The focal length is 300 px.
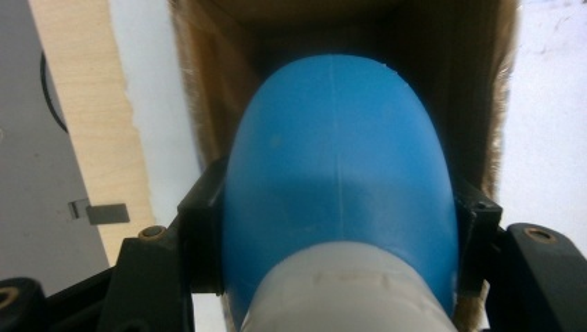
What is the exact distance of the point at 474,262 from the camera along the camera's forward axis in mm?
77

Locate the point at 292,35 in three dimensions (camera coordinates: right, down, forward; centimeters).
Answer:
(-0.1, -10.5, 24.1)

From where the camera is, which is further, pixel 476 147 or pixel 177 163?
pixel 177 163

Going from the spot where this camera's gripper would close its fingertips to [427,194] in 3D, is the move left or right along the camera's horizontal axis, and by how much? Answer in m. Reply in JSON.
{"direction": "right", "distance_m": 0.022}

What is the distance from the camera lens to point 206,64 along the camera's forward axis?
0.352ft

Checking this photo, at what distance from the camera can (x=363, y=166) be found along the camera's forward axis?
69 mm

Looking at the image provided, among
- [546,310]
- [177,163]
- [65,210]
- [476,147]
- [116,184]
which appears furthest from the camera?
[65,210]

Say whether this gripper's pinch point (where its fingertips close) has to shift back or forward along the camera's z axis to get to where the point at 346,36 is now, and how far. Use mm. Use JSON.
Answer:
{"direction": "forward", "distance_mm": 126}

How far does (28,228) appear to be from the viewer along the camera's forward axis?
1.073 metres

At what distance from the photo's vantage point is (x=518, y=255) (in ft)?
0.213

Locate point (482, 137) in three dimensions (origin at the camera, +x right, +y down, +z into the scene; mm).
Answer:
(69, -11, 110)

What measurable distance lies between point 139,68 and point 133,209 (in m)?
0.145

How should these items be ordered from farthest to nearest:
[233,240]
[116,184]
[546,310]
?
[116,184], [233,240], [546,310]

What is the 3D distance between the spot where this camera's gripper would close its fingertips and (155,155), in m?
0.224

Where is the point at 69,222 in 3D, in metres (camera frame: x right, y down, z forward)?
(-0.794, 0.198, 1.058)

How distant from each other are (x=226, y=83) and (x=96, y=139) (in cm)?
23.6

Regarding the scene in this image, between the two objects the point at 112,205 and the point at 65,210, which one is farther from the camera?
the point at 65,210

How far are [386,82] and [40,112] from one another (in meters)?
1.227

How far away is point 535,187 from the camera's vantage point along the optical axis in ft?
0.859

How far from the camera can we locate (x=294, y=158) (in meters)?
0.072

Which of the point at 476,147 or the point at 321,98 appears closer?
the point at 321,98

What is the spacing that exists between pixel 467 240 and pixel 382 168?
0.099 feet

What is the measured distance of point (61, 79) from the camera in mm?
283

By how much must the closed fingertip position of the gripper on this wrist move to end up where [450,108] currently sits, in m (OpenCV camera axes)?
(0.059, -0.033, 0.018)

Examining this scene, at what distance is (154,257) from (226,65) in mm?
96

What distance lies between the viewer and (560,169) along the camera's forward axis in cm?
25.6

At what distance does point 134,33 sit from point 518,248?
11.70 inches
